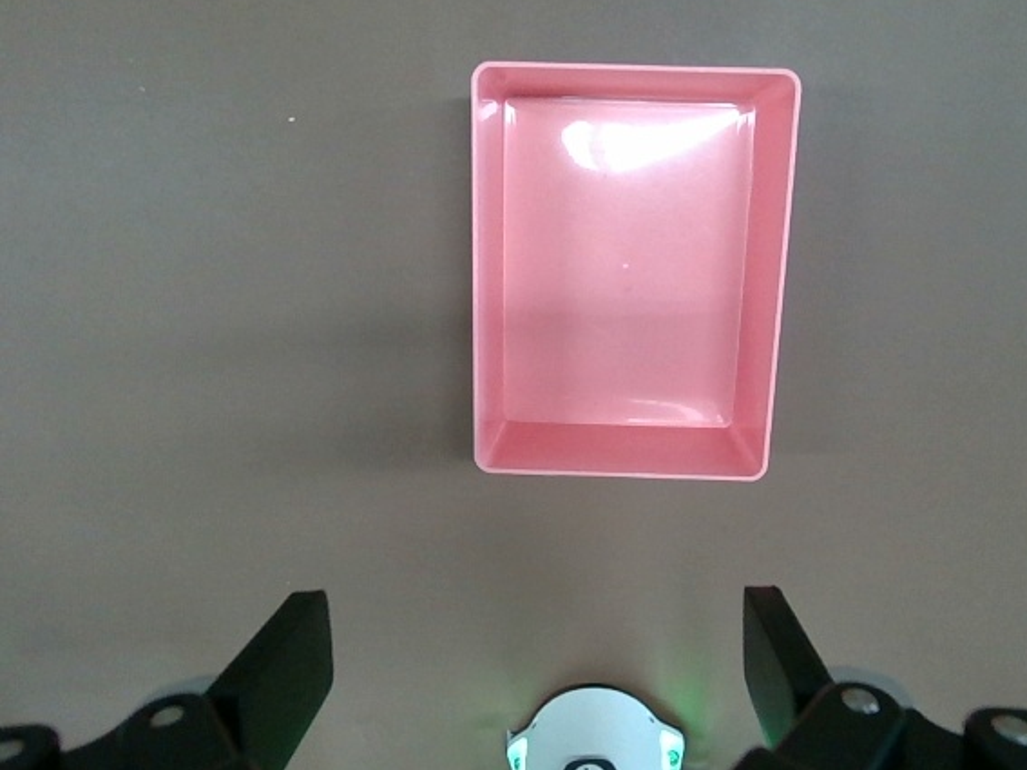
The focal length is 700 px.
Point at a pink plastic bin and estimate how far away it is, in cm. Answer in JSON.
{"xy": [634, 187], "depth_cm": 62.1}
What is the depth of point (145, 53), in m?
0.604
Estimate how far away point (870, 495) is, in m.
0.683
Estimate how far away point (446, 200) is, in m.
0.628
